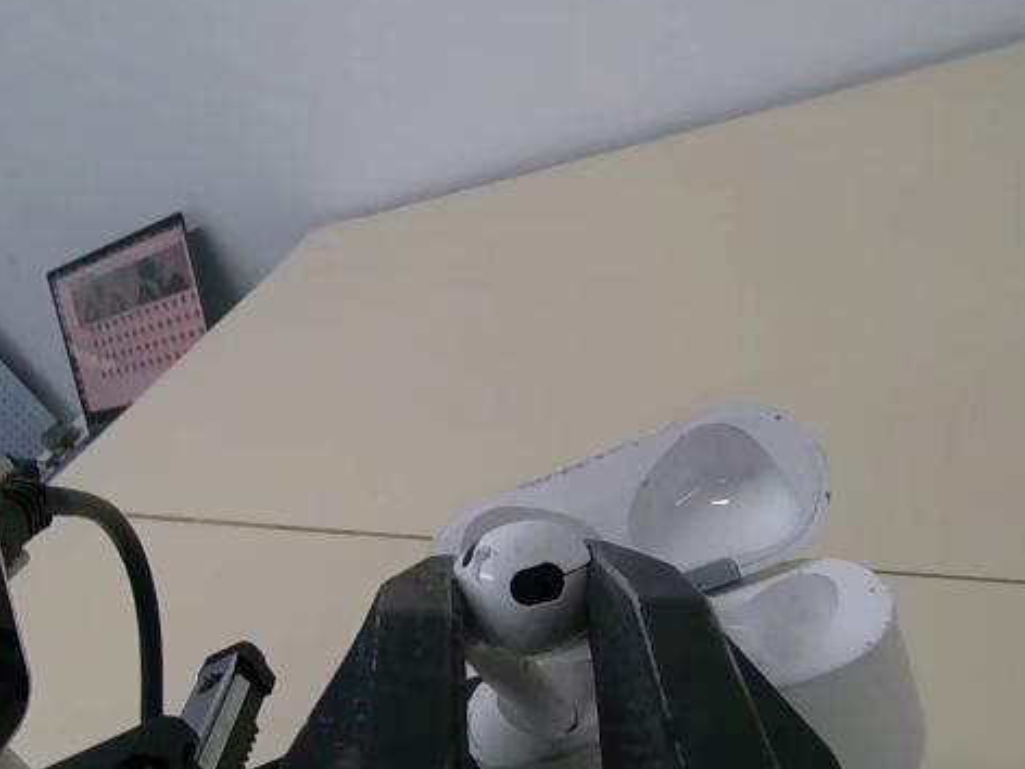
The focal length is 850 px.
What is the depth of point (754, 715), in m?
0.07
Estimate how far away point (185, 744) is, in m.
0.14
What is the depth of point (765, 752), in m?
0.07
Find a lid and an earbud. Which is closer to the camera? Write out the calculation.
Lid: pixel (724, 485), depth ≈ 11.5 cm
Earbud: pixel (522, 578), depth ≈ 9.5 cm
Comparison: 9.5 < 11.5
Answer: earbud
